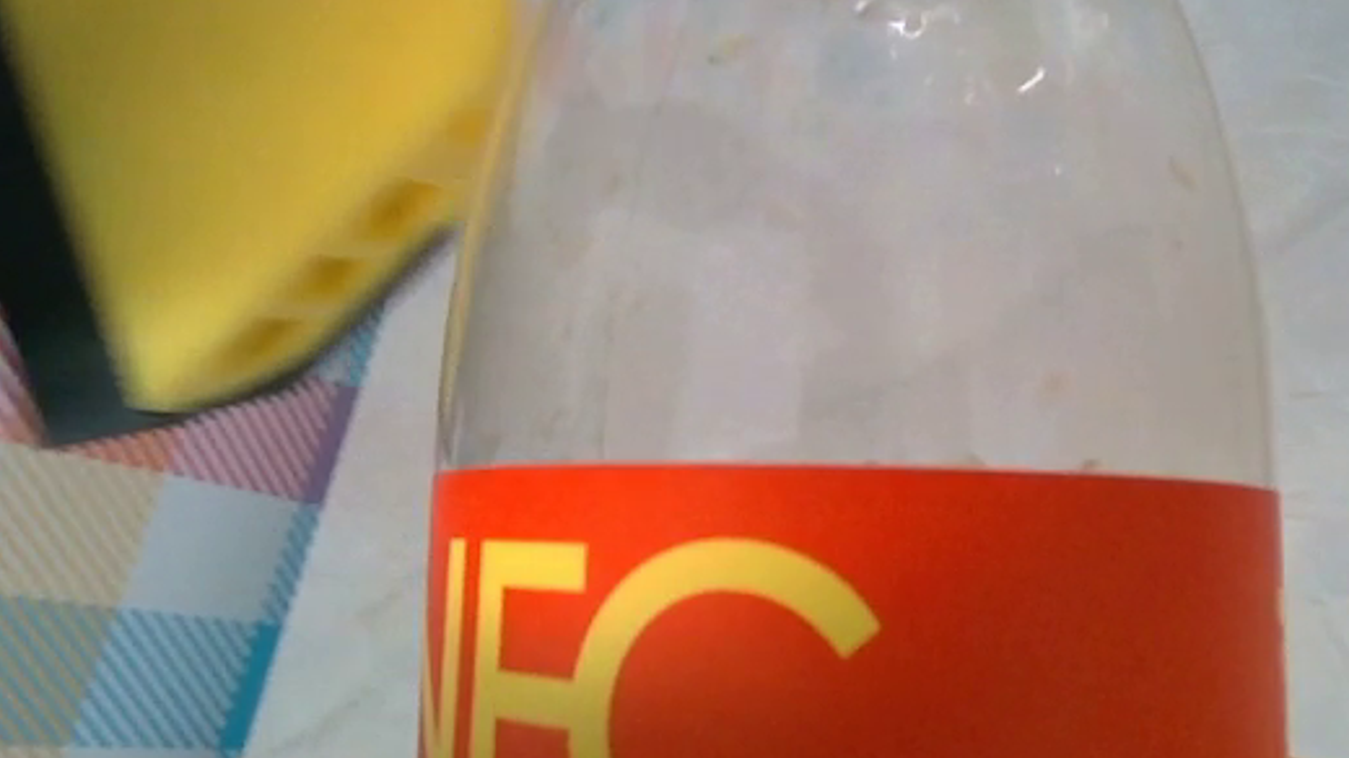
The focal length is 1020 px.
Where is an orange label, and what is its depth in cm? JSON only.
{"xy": [802, 738], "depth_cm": 4.8}
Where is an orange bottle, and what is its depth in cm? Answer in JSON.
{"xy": [854, 665], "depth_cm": 4.8}
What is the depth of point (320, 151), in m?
0.101
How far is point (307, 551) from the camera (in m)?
0.712
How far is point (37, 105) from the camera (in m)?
0.106
